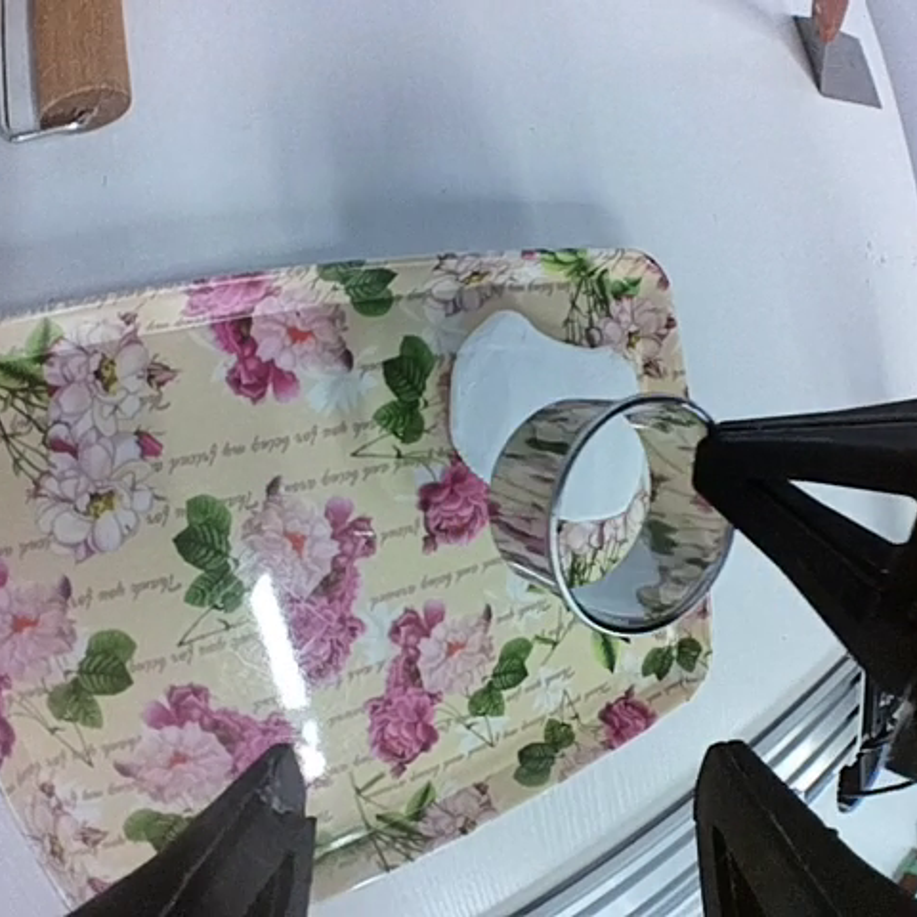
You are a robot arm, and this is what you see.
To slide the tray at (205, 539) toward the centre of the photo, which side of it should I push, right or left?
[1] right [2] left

[2] left

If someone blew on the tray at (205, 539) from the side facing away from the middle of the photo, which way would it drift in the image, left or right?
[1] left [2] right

[2] right

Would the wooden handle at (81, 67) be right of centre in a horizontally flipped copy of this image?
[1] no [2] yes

[2] yes

